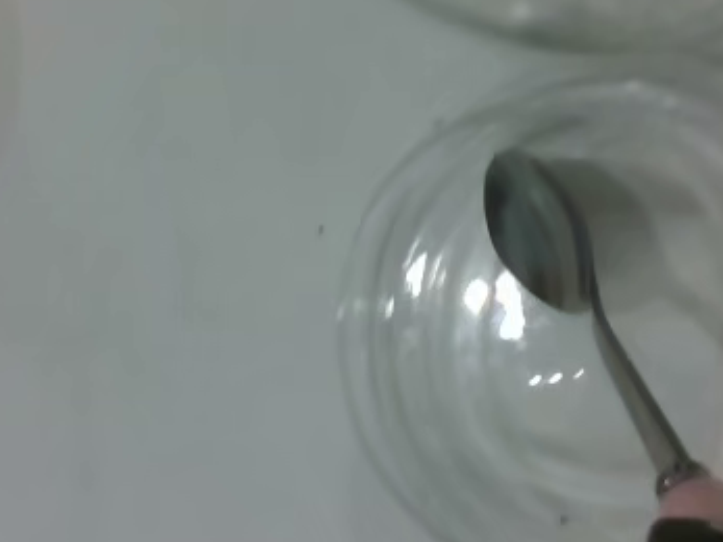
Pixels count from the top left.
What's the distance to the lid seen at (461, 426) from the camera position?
9.0in.

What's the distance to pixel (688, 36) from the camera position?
8.0in.

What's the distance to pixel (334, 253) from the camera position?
9.8in.

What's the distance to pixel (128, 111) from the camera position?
11.3in.

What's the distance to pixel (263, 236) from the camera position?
10.3in.

